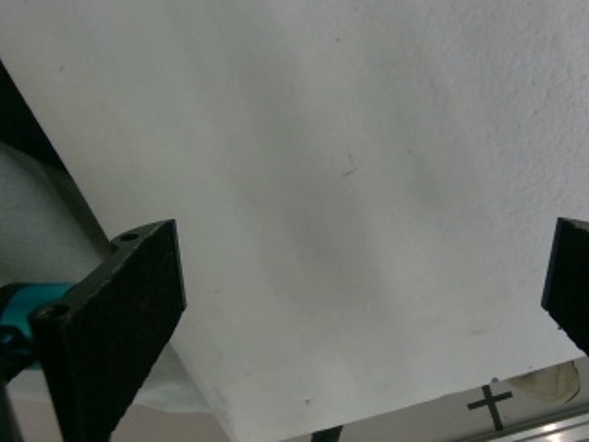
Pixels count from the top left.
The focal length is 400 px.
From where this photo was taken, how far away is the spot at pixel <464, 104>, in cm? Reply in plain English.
Measured from the camera, the spot at pixel <464, 104> is 13cm away.

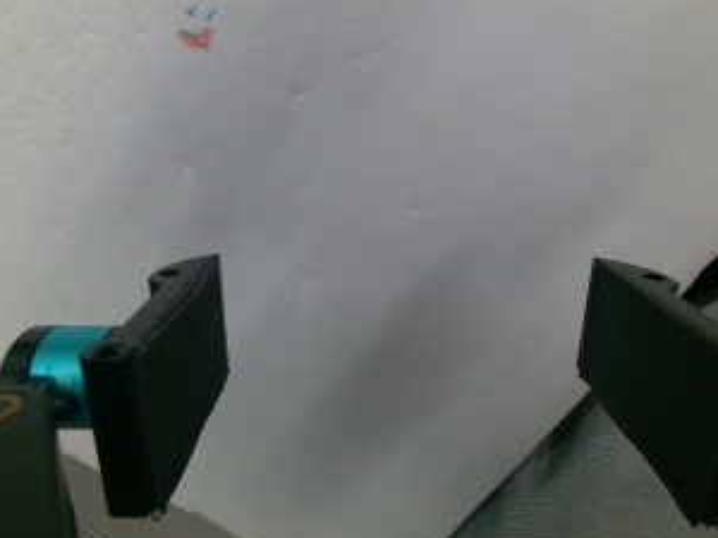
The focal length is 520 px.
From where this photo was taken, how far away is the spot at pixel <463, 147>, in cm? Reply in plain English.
Measured from the camera, the spot at pixel <463, 147> is 13cm away.

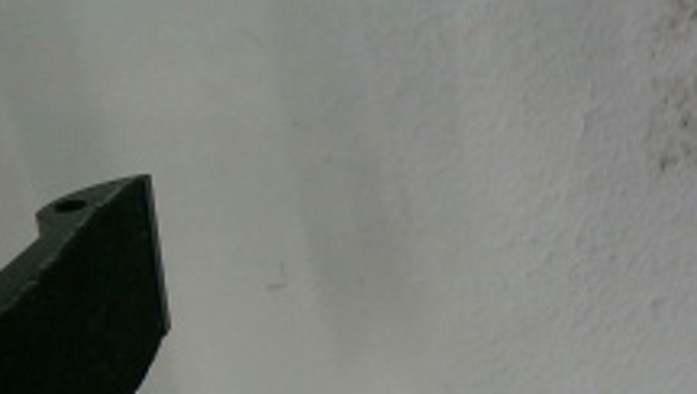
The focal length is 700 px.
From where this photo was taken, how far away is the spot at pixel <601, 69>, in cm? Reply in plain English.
Measured from the camera, the spot at pixel <601, 69> is 16cm away.

